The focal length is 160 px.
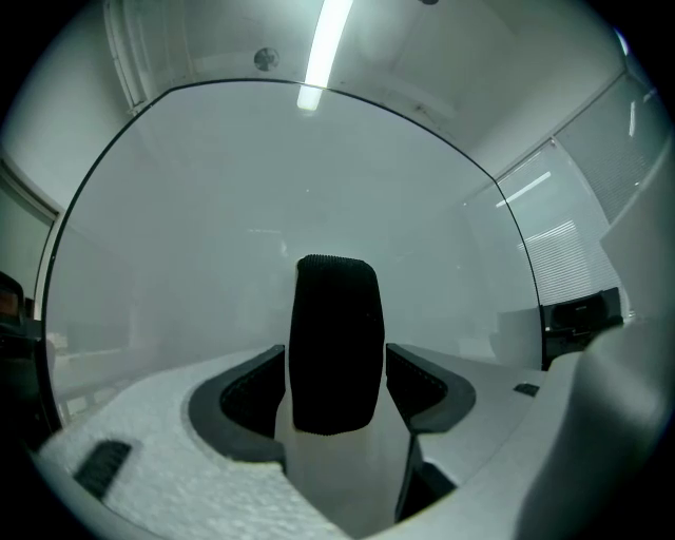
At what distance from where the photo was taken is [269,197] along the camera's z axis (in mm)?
124

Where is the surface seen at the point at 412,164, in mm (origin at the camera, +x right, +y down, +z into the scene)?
(120, -170, 216)

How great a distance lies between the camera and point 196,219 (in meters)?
0.100

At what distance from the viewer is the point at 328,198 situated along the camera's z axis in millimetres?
141

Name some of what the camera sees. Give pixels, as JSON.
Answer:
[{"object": "black eraser", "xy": [335, 343]}]

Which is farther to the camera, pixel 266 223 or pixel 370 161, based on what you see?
pixel 370 161

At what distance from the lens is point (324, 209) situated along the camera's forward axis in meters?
0.137

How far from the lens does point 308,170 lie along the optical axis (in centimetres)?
14.5

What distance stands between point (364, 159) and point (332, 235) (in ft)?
0.410

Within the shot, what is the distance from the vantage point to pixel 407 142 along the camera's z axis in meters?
0.239

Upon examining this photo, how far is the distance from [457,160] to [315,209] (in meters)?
0.463

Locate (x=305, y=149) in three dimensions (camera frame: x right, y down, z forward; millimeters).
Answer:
(-37, -136, 153)

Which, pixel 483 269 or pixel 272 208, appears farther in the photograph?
pixel 483 269

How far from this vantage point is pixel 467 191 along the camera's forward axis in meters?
0.274

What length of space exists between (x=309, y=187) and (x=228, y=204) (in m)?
0.074

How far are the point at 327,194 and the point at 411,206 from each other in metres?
0.107

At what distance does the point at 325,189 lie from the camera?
0.144m

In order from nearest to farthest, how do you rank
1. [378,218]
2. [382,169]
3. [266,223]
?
1. [266,223]
2. [378,218]
3. [382,169]
